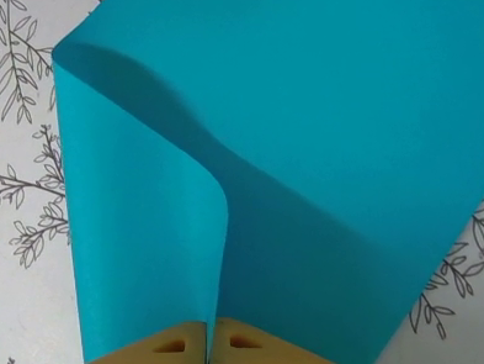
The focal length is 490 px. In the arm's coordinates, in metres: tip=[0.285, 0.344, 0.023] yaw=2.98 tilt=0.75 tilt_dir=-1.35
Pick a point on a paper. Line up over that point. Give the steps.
Paper: at (363, 121)
Spot straight below the gripper: (215, 342)
Error right in the picture ≈ 0.032 m
Error up in the picture ≈ 0.043 m
Picture right, in the arm's axes = (cos(yaw), sin(yaw)) = (cos(2.98), sin(2.98)) = (-0.987, 0.161)
Picture up, in the arm's axes = (-sin(yaw), cos(yaw)) = (-0.161, -0.987)
Move = error right × picture right + error up × picture up = 0.032 × (-0.987, 0.161) + 0.043 × (-0.161, -0.987) = (-0.039, -0.037) m
Goal = tip + move = (0.285, 0.344) + (-0.039, -0.037) = (0.246, 0.307) m
Length of the move = √((-0.039)² + (-0.037)²) = 0.054 m
Lined up already (within 0.02 m)? 0.054 ≥ 0.02, so no
